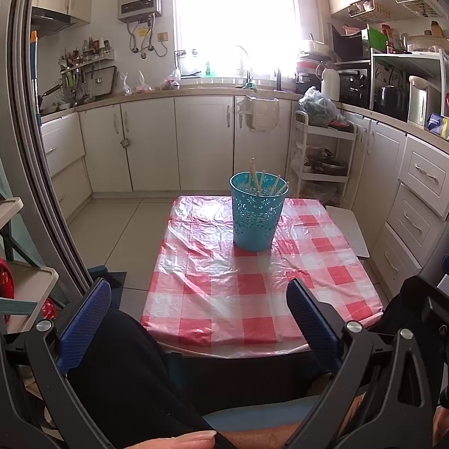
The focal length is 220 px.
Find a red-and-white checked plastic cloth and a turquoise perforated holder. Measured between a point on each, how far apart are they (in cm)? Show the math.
Red-and-white checked plastic cloth: pixel (234, 286), depth: about 43.1 cm
Turquoise perforated holder: pixel (256, 215), depth: about 45.4 cm
Offset in the image plane: about 15.4 cm
Depth offset = 45.4 - 43.1 = 2.3 cm
Straight-line distance = sqrt(offset in the image plane^2 + depth offset^2) = sqrt(15.4^2 + 2.3^2) = 15.6 cm
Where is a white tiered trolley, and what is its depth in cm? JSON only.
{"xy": [324, 178], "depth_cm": 116.4}
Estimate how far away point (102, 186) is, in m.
1.614
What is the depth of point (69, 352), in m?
0.062
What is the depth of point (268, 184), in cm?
53.0
